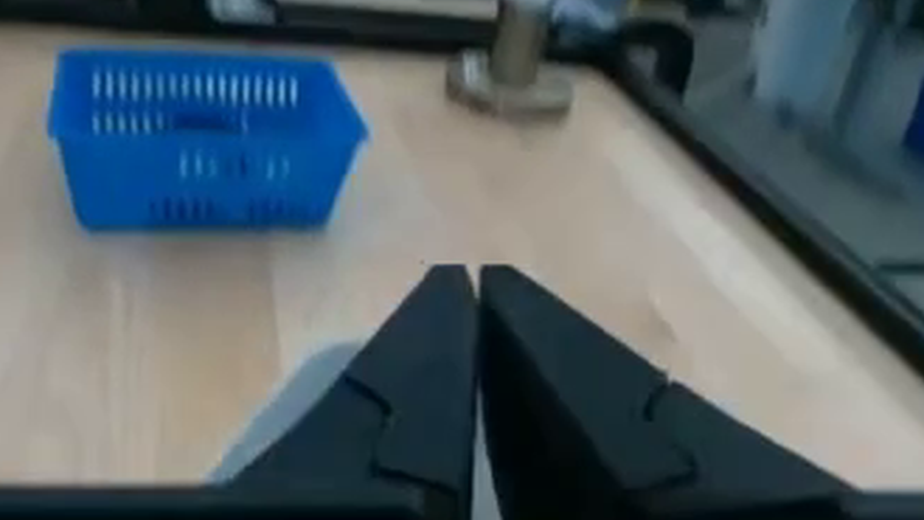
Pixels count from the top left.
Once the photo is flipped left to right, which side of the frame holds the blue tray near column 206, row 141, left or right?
Right.
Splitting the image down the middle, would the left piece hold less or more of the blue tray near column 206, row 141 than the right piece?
More.
